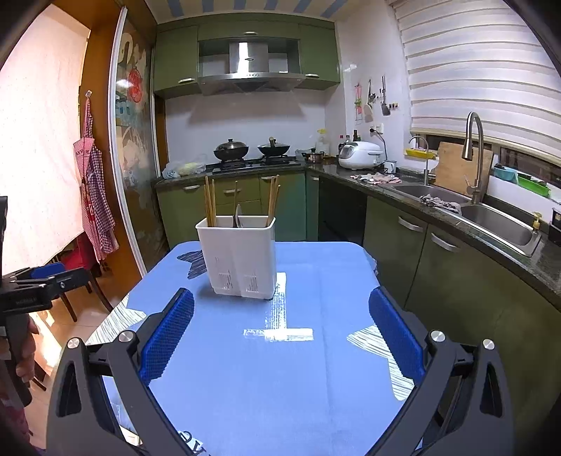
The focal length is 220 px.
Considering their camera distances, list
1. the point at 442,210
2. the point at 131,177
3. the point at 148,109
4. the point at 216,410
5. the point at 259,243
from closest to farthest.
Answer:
1. the point at 216,410
2. the point at 259,243
3. the point at 442,210
4. the point at 131,177
5. the point at 148,109

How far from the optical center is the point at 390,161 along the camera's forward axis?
1.382 m

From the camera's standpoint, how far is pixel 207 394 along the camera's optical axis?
23.1cm

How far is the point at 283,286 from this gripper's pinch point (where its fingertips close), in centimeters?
35.3

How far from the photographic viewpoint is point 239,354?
1.002ft

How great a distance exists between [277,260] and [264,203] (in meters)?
1.332

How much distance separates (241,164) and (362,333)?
180.3 centimetres

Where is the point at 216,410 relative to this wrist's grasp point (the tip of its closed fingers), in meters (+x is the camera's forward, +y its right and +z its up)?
(0.079, -0.085, -0.205)

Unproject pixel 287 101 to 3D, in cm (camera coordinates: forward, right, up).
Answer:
(205.3, 9.2, 142.0)

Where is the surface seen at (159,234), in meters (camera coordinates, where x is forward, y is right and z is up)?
(1.645, -1.015, -0.029)

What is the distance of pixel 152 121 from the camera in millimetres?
1526

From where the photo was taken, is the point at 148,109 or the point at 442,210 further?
the point at 148,109

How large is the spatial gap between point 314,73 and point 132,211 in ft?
6.374

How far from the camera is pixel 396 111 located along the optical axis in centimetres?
127.1

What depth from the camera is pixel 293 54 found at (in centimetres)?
166.3

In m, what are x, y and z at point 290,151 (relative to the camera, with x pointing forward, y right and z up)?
(2.275, 0.132, 0.880)

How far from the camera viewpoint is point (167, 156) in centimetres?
194.6

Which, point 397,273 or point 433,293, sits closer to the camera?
point 433,293

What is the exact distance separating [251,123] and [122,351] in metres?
2.342

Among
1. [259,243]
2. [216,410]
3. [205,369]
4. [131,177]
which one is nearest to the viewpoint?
[216,410]

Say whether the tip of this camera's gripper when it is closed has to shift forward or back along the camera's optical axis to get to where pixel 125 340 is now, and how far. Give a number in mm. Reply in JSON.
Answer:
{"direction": "back", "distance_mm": 68}

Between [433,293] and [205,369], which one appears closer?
[205,369]

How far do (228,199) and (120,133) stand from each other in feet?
3.396

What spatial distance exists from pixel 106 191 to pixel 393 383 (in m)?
1.525

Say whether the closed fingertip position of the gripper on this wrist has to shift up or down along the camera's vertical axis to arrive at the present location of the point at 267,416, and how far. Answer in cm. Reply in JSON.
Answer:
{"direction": "down", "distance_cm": 20.3}

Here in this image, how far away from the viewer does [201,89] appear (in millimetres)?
1627

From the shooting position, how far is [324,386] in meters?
0.243
